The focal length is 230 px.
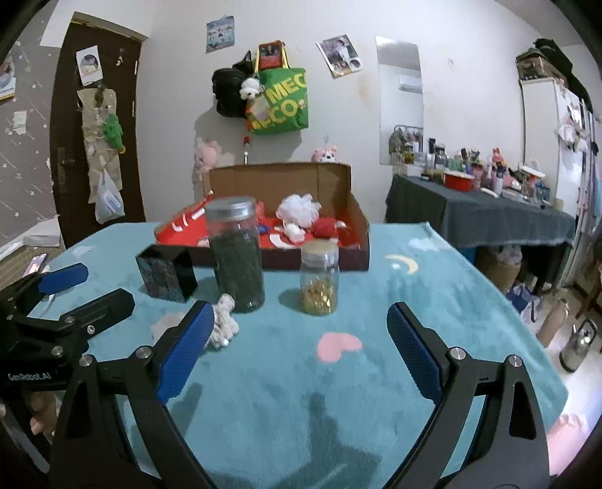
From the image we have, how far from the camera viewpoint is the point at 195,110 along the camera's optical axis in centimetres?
126.5

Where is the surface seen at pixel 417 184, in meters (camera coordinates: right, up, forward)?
(0.561, 0.265, 0.980)

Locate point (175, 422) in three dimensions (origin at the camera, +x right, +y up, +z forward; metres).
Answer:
(-0.097, -0.144, 0.121)

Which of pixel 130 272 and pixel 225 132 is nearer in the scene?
pixel 130 272

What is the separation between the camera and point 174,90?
120.6cm

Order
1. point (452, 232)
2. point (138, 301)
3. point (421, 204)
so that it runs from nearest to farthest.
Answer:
point (138, 301) < point (452, 232) < point (421, 204)

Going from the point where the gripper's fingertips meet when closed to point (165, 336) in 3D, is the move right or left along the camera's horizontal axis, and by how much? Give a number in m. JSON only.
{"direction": "left", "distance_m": 0.055}

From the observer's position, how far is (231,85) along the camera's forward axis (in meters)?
1.007

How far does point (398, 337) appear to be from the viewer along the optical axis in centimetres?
9.4

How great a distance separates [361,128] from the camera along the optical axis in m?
1.249

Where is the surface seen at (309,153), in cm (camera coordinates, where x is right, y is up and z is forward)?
(6.5, 52.3, 133.5)

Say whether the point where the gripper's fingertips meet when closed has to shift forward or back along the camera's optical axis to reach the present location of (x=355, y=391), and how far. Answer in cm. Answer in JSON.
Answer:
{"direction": "forward", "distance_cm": 2.9}

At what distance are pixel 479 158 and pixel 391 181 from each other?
70.1cm

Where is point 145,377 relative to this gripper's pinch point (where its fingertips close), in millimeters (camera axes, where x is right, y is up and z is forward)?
(-50, -8, -77)

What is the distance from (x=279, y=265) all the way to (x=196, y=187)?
54.24 inches

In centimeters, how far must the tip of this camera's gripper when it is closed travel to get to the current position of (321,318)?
13.3

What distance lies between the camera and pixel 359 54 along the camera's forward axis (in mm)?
1053

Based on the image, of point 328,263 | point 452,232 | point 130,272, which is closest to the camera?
point 328,263

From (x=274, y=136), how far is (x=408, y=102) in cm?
87.6

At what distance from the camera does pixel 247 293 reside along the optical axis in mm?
253

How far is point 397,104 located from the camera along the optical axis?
1161 millimetres

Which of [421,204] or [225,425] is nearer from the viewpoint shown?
[225,425]

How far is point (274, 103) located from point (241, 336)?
115.9 centimetres

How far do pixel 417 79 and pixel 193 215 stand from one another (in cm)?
149.8

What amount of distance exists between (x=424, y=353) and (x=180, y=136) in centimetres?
171.4

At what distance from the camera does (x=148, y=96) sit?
1.221m

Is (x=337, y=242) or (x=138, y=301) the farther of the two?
(x=337, y=242)
